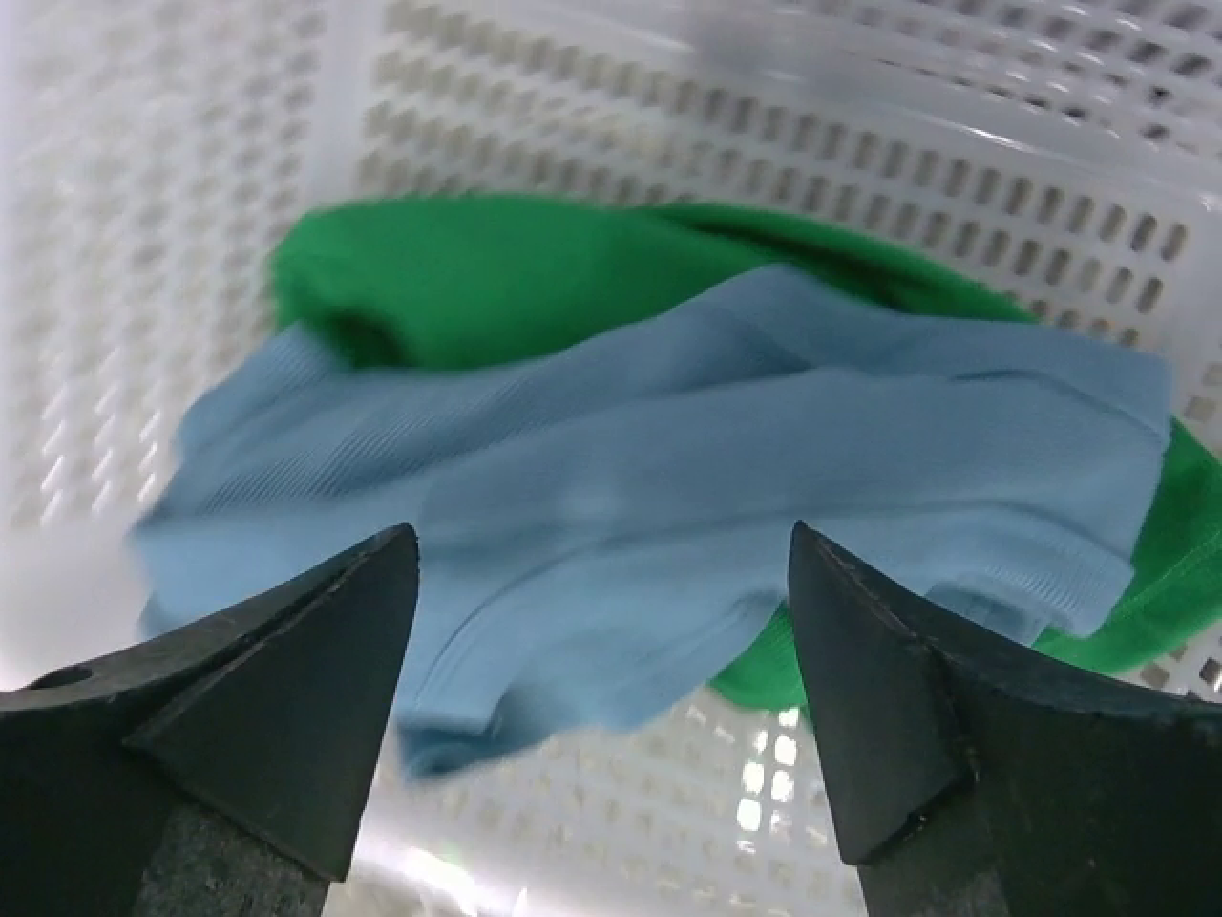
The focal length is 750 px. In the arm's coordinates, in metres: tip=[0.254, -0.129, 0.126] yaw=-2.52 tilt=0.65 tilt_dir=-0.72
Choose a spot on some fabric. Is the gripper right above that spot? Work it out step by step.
Fabric: at (604, 511)
Going straight down, the gripper lands at: (619, 513)
Error right in the image ≈ -0.004 m
Error up in the image ≈ 0.000 m
Image right, in the arm's axes = (cos(yaw), sin(yaw)) = (cos(-2.52), sin(-2.52)) = (-0.813, -0.582)
Image up, in the arm's axes = (-sin(yaw), cos(yaw)) = (0.582, -0.813)
Move = error right * image right + error up * image up = -0.004 * (-0.813, -0.582) + 0.000 * (0.582, -0.813) = (0.003, 0.002) m
Goal = tip + move = (0.254, -0.129) + (0.003, 0.002) = (0.257, -0.127) m
Length of the move = sqrt(0.003^2 + 0.002^2) = 0.004 m
Lined up (within 0.02 m)? 0.004 < 0.02, so yes
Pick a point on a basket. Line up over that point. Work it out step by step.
Basket: at (1028, 142)
Going straight down, the gripper lands at: (619, 513)
Error right in the image ≈ 0.104 m
Error up in the image ≈ 0.089 m
Image right, in the arm's axes = (cos(yaw), sin(yaw)) = (cos(-2.52), sin(-2.52)) = (-0.813, -0.582)
Image up, in the arm's axes = (-sin(yaw), cos(yaw)) = (0.582, -0.813)
Move = error right * image right + error up * image up = 0.104 * (-0.813, -0.582) + 0.089 * (0.582, -0.813) = (-0.033, -0.133) m
Goal = tip + move = (0.254, -0.129) + (-0.033, -0.133) = (0.221, -0.262) m
Length of the move = sqrt((-0.033)^2 + (-0.133)^2) = 0.137 m
Lined up to begin with (within 0.02 m)? 0.137 >= 0.02, so no
